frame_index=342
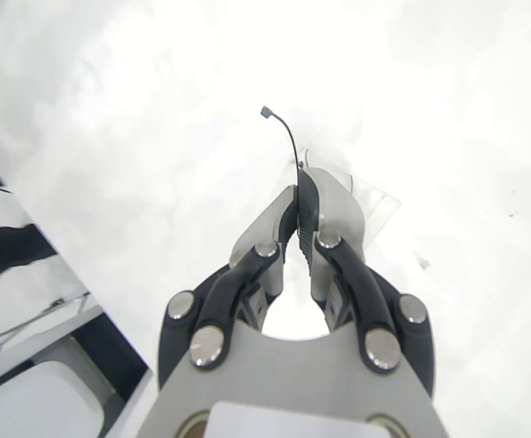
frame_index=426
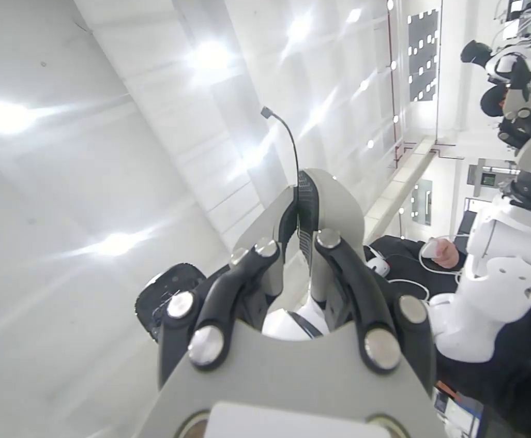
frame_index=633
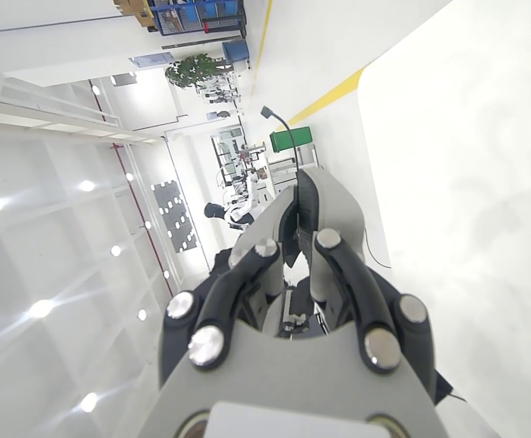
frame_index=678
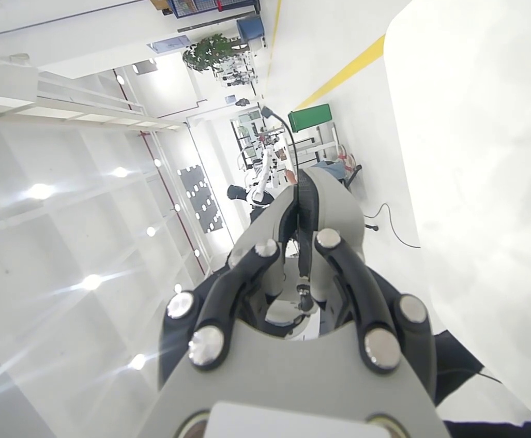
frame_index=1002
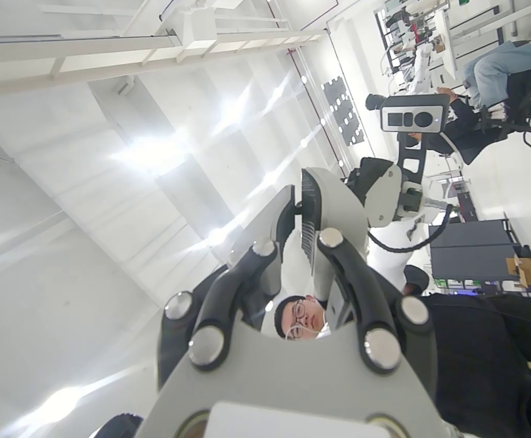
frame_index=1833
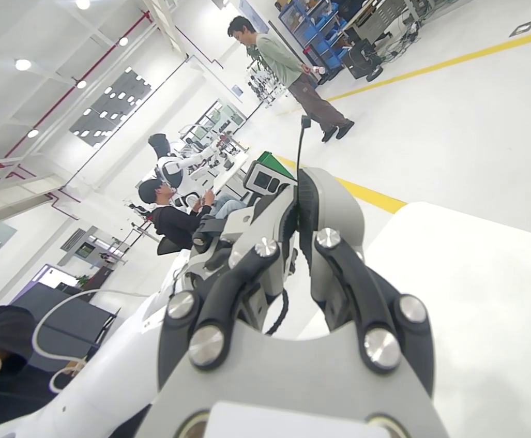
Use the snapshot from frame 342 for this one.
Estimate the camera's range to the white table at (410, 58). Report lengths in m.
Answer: 0.152 m
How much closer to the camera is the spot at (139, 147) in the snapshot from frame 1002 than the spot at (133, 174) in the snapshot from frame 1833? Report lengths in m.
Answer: 1.849 m
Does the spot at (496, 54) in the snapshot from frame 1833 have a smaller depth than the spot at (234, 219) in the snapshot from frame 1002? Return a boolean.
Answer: true
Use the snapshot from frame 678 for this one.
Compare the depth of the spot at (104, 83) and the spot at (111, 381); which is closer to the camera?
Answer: the spot at (111, 381)
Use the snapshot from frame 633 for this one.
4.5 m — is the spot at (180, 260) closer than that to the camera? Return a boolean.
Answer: false
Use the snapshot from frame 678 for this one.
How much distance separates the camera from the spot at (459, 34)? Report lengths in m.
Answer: 0.205 m
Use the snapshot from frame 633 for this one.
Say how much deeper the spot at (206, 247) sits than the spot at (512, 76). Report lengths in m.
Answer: 7.411 m
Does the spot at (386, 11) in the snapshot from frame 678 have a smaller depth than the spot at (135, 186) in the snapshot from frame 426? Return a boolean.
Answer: true
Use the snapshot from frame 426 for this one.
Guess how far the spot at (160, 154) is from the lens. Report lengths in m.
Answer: 4.013 m
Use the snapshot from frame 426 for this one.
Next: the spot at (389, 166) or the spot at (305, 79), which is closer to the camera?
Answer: the spot at (305, 79)
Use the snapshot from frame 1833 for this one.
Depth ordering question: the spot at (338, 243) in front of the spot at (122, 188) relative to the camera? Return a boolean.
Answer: true
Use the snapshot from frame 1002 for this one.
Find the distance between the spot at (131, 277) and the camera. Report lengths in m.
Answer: 4.466 m
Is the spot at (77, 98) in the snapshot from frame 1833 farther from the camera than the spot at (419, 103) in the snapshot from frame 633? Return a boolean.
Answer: true
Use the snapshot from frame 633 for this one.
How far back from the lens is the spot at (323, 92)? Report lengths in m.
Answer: 1.904 m
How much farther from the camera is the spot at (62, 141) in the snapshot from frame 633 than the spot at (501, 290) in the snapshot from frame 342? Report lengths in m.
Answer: 5.278 m
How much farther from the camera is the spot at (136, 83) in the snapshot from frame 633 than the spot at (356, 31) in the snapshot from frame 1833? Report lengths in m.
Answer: 3.499 m
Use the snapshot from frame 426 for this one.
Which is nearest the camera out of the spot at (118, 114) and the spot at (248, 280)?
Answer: the spot at (248, 280)
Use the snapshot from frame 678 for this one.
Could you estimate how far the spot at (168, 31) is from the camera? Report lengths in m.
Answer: 3.822 m
